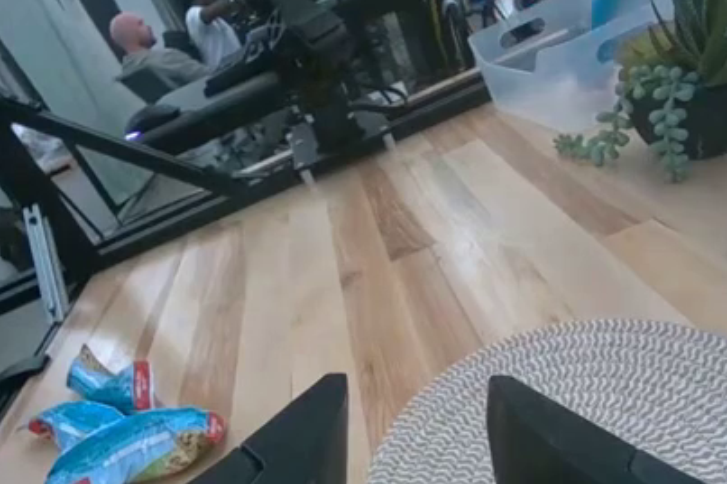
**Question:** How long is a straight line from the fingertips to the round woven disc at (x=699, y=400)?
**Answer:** 0.186 metres.

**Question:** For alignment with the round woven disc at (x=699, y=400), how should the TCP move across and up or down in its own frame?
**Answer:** Right by 0.128 metres; down by 0.069 metres.

